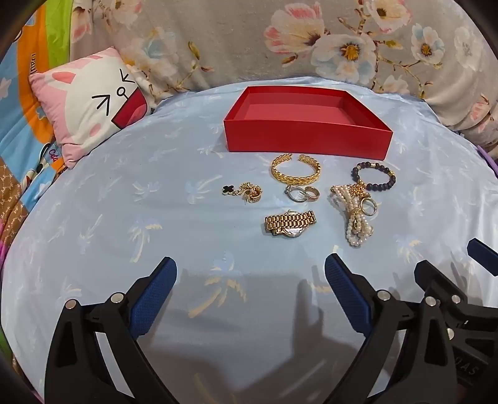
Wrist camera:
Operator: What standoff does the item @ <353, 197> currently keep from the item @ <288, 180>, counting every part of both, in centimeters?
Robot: 3
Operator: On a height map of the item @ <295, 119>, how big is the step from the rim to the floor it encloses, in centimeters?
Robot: 5
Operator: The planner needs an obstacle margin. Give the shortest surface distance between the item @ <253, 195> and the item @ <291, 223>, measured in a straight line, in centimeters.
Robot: 3
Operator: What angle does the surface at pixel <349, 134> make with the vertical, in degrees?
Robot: 1
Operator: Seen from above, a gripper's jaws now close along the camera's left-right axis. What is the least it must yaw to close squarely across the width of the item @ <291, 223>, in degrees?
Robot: 83
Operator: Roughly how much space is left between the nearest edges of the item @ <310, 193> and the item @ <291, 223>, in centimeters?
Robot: 2
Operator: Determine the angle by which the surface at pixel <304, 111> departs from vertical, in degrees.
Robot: 86
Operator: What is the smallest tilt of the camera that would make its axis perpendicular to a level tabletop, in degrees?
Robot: 45
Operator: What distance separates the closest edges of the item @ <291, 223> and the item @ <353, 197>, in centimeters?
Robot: 3
